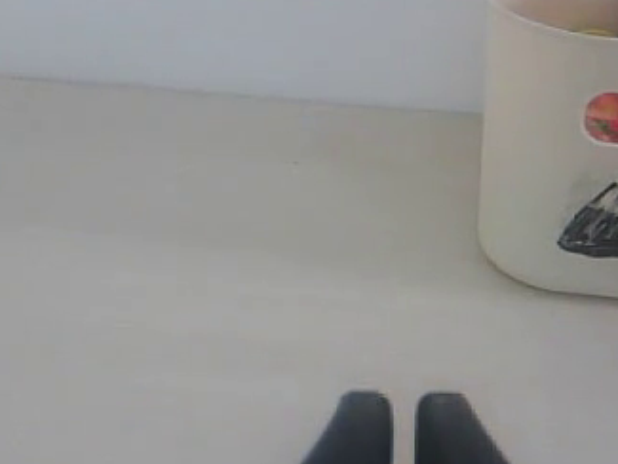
> Let me know how far beyond the surface at (x=69, y=447) the surface at (x=46, y=23) sits along the viewing direction.
300 mm
> Which has the lower depth value, the surface at (x=463, y=284) or the surface at (x=270, y=94)?
the surface at (x=463, y=284)
> Which is farther away in this picture, the surface at (x=231, y=426) or the surface at (x=170, y=107)?
the surface at (x=170, y=107)
> What's the camera depth reading for the surface at (x=194, y=333)?
458 mm
> Next, the distance between the surface at (x=46, y=23) and the surface at (x=69, y=447).
392 mm
